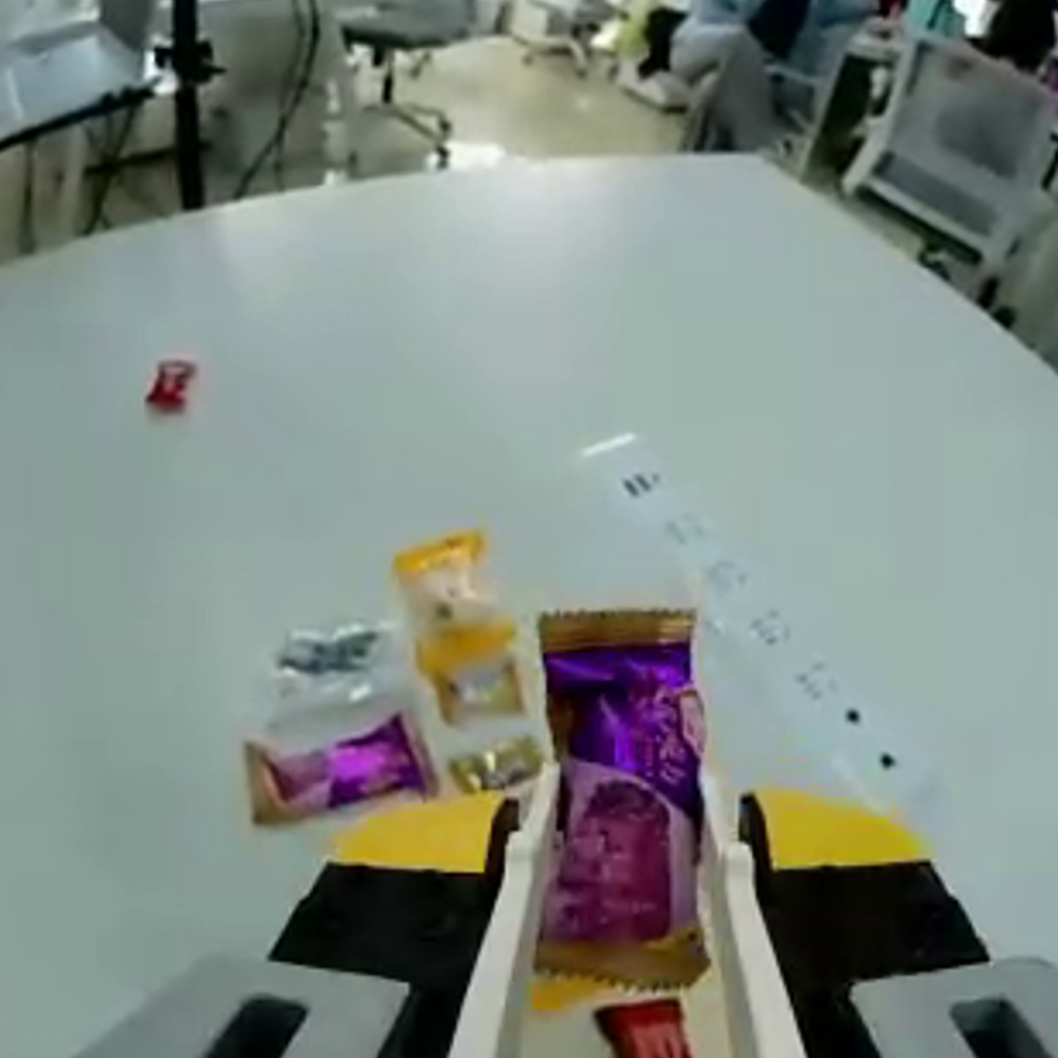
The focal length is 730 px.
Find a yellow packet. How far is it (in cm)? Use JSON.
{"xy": [465, 637], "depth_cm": 34.6}
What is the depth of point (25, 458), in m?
0.357
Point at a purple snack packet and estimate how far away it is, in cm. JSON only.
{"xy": [383, 760], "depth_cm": 29.2}
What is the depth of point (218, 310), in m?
0.502
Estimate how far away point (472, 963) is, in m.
0.060
